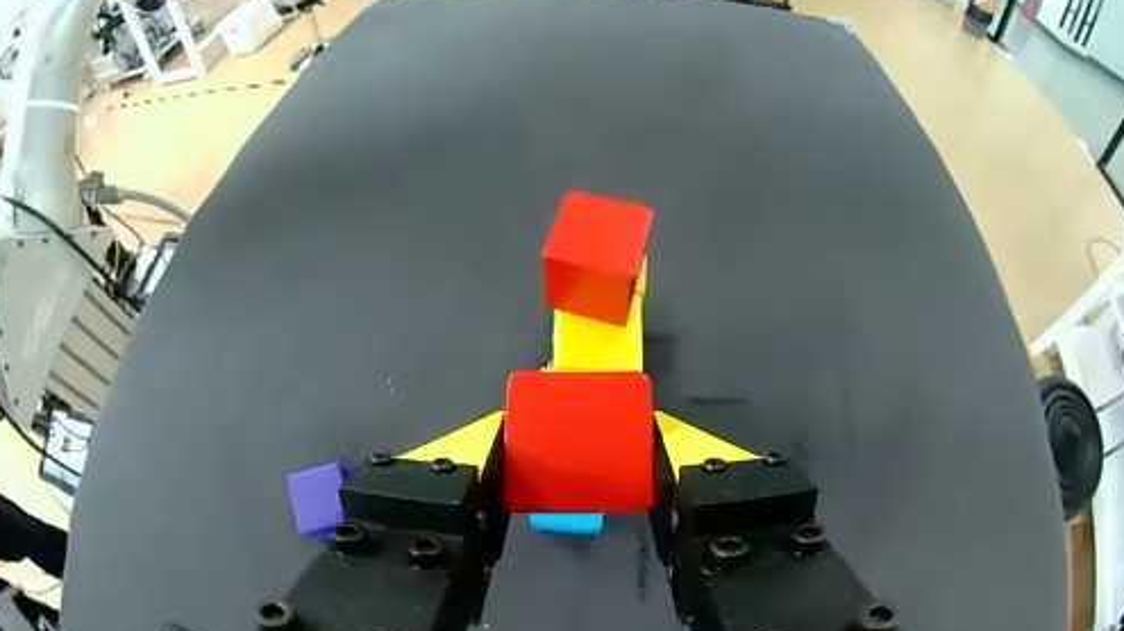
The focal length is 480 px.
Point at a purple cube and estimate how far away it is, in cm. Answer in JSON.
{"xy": [316, 486], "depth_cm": 16.9}
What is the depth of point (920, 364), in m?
0.245
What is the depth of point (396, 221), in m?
0.309
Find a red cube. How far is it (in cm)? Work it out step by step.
Location: (593, 250)
Endpoints: (577, 314), (608, 200)
Size in pixels = √((608 - 577)² + (314 - 200)²) = 118 px
Real size ≈ 3.9 cm
Depth = focal length · real size / size in pixels = 480 · 3.9 / 118 = 15.9 cm
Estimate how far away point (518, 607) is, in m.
0.168
